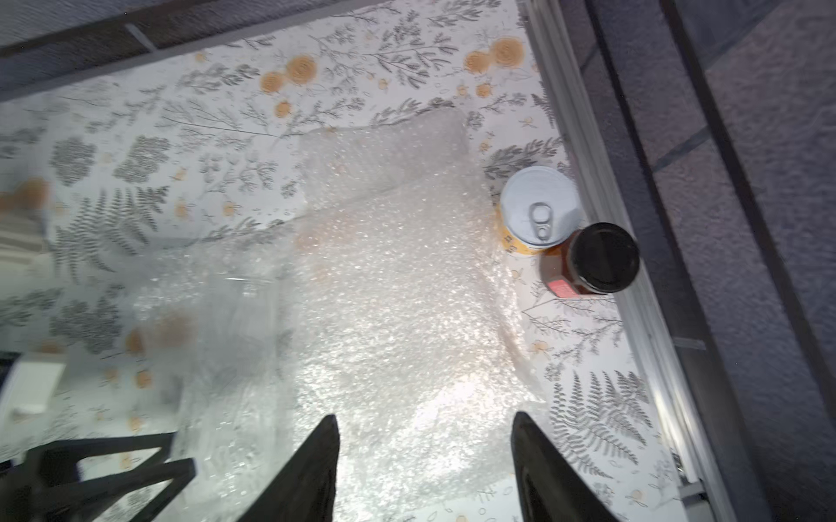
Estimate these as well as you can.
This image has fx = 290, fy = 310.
Determine whether the bubble wrap at (407, 338) is positioned to the right of the gripper in the frame. Answer in JSON.

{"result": false}

In the left-right direction, how far is the dark jar from the fingers? (in mm) Answer in JSON. Use signs: + is left.

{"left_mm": -140}

What's the remaining forward stroke to the dark jar? (in mm) Answer in JSON.

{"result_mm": 158}

